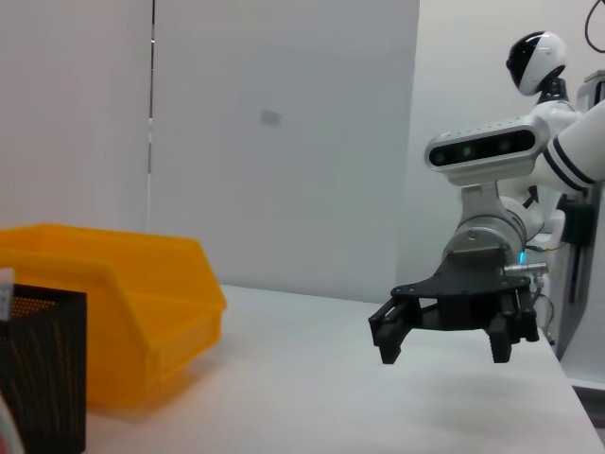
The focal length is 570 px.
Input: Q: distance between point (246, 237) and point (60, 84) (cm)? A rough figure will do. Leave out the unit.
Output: 33
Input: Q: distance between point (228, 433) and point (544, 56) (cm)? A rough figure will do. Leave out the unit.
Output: 186
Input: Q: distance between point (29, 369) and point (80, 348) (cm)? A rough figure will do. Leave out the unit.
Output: 4
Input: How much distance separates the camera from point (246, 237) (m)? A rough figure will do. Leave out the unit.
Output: 0.88
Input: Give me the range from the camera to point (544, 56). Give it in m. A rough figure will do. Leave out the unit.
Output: 1.91
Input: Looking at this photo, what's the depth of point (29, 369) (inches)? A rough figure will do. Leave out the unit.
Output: 13
